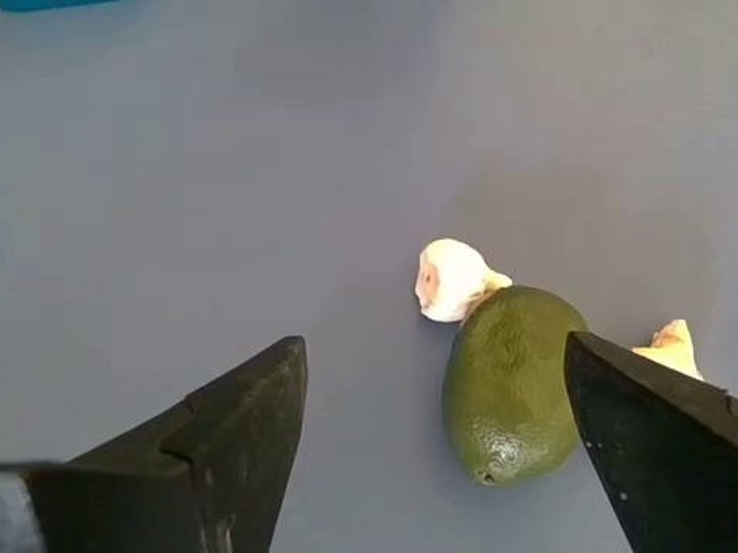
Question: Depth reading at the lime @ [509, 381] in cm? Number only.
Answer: 15.6

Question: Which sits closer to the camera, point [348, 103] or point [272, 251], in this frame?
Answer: point [272, 251]

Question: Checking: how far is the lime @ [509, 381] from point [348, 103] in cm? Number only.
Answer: 18.9

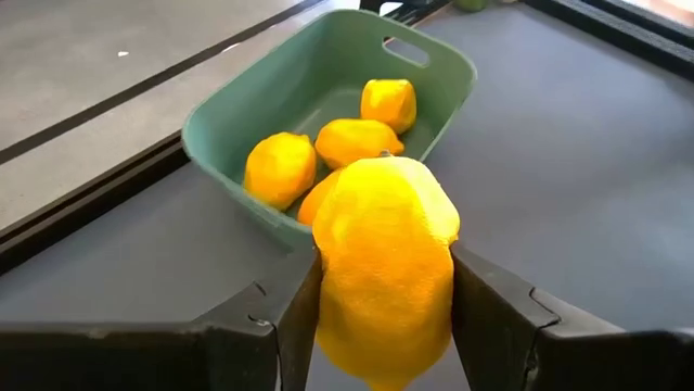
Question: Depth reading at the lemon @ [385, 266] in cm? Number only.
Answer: 9.0

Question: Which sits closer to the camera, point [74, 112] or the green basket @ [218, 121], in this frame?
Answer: green basket @ [218, 121]

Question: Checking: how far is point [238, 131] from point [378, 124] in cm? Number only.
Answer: 11.3

